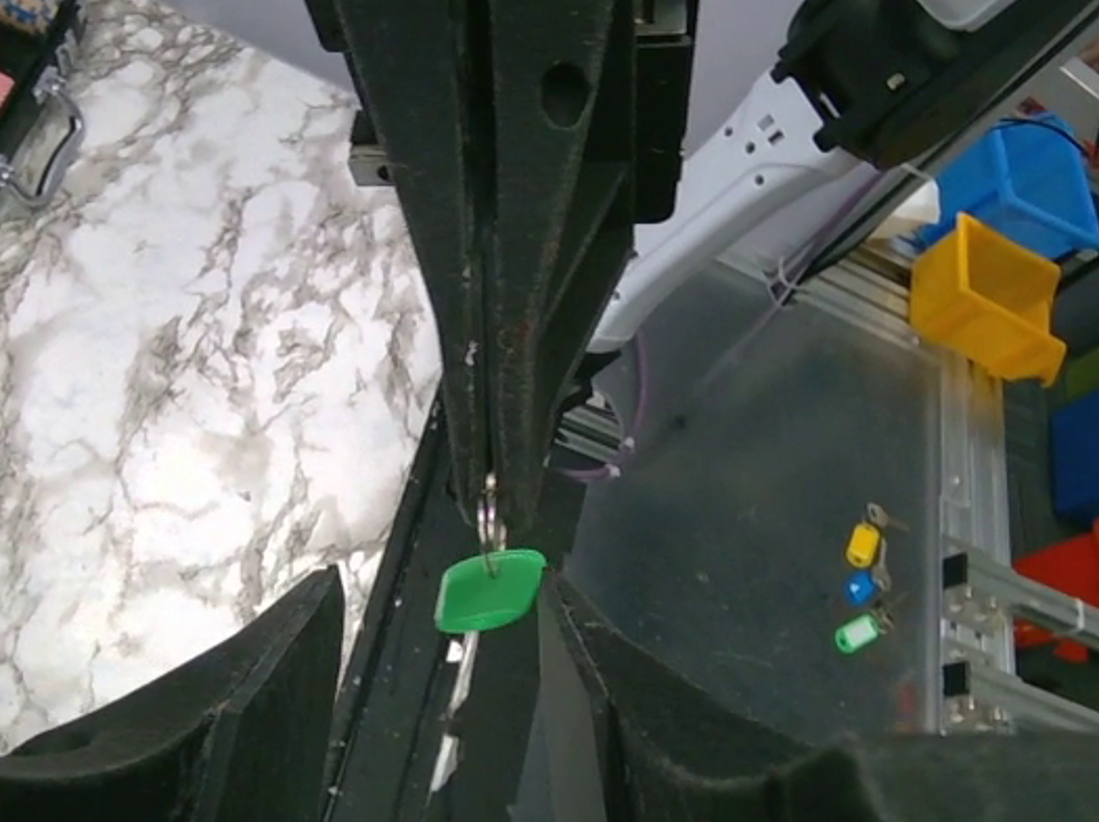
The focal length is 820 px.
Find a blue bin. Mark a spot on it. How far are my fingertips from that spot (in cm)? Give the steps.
Where the fingertips would meet: pixel (439, 592), depth ≈ 14.9 cm
Blue bin: pixel (1020, 180), depth ≈ 89.3 cm
Ahead = object depth - fingertip depth = 89.3 - 14.9 = 74.4 cm
Right of the fingertips ≈ 60.8 cm
Down from the fingertips ≈ -35.8 cm
Straight-line distance = √(ahead² + right² + down²) = √(74.4² + 60.8² + (-35.8)²) = 102.5 cm
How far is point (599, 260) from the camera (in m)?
0.18
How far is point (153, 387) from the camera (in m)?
0.60
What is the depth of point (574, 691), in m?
0.09
